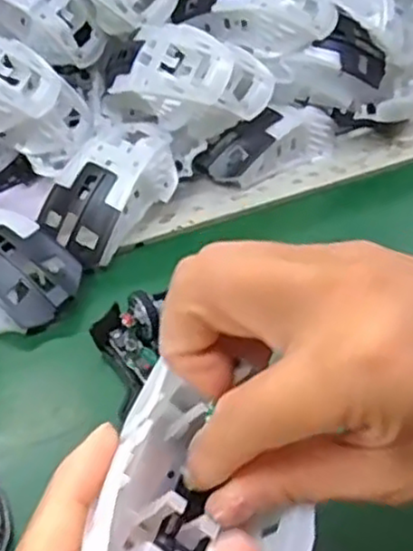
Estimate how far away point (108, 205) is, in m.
0.414
